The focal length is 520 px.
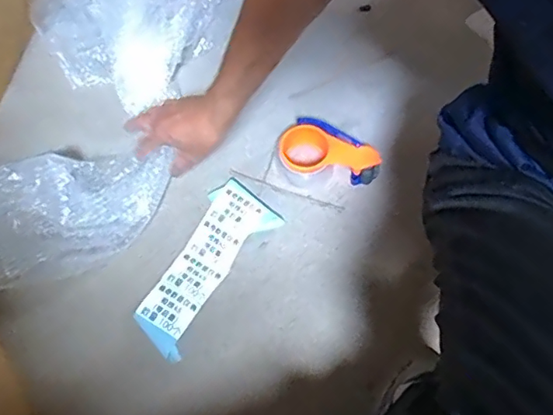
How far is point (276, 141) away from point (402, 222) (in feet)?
0.83

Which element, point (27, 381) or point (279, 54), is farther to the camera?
point (27, 381)

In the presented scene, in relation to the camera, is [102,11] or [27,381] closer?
[27,381]

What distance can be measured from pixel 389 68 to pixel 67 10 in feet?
2.00

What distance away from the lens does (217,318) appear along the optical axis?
2.529 feet

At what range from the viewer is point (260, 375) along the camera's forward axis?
2.419ft

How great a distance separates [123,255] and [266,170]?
0.27 meters

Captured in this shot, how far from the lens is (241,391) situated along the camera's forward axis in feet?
2.40

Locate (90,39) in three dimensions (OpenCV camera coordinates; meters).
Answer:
(-0.333, -0.301, 0.923)

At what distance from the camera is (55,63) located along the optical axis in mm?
966

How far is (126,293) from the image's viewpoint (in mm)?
819

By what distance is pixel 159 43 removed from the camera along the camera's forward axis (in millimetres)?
856

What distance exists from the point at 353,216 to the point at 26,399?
0.60 metres

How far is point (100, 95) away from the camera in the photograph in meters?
0.95

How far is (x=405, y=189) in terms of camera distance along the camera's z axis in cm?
82.5

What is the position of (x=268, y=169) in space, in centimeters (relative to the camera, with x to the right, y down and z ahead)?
(-1.4, -6.4, 87.1)

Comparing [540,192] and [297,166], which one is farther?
[297,166]

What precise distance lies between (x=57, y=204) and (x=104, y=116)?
9.27 inches

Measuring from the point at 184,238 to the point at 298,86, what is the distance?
13.34 inches

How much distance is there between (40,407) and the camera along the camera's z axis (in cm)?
82.5

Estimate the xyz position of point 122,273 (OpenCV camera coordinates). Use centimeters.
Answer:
(-24.6, 10.6, 82.4)

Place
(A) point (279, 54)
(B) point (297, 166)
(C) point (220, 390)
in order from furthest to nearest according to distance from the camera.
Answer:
(B) point (297, 166), (C) point (220, 390), (A) point (279, 54)

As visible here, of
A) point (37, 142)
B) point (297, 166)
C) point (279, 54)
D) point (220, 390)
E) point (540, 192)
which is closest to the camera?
point (540, 192)
